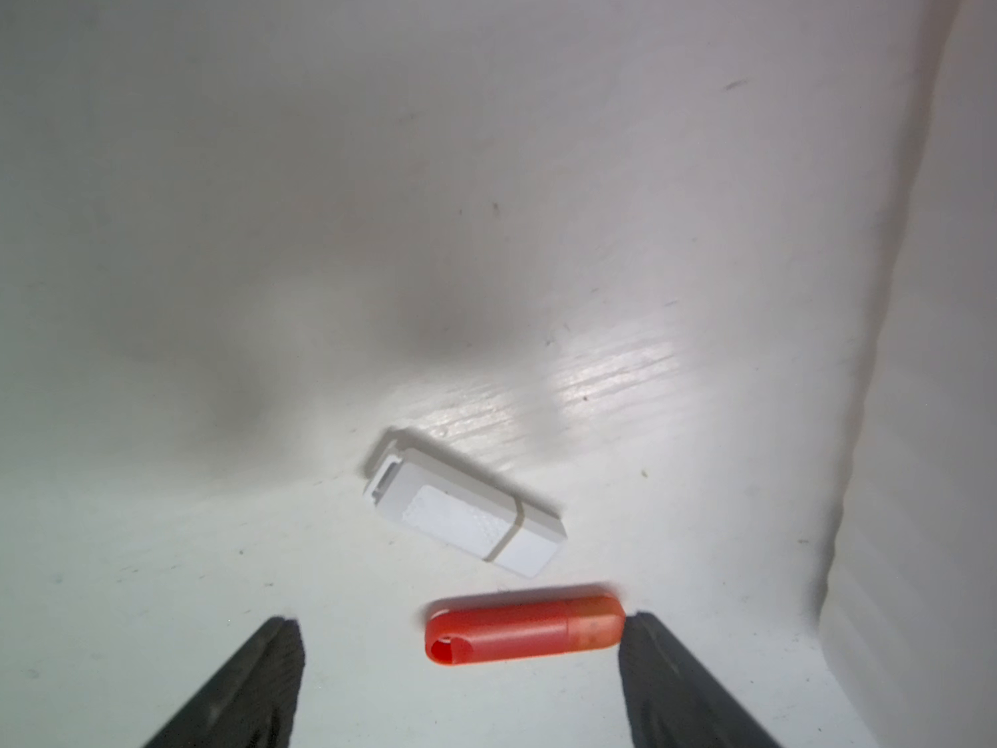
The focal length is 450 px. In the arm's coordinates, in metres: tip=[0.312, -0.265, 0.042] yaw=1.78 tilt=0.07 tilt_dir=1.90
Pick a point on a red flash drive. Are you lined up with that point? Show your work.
Red flash drive: at (576, 625)
Spot straight below the gripper: (461, 542)
Gap right in the picture ≈ 0.035 m
Gap up in the picture ≈ -0.037 m
Picture right, in the arm's axes = (cos(yaw), sin(yaw)) = (cos(1.78), sin(1.78)) = (-0.208, 0.978)
Picture up, in the arm's axes = (-sin(yaw), cos(yaw)) = (-0.978, -0.208)
Move = gap right * picture right + gap up * picture up = 0.035 * (-0.208, 0.978) + (-0.037) * (-0.978, -0.208) = (0.029, 0.042) m
Target = tip + move = (0.312, -0.265) + (0.029, 0.042) = (0.341, -0.223) m
Length of the move = sqrt(0.029^2 + 0.042^2) = 0.051 m
Lined up (within 0.02 m)? 0.051 >= 0.02, so no
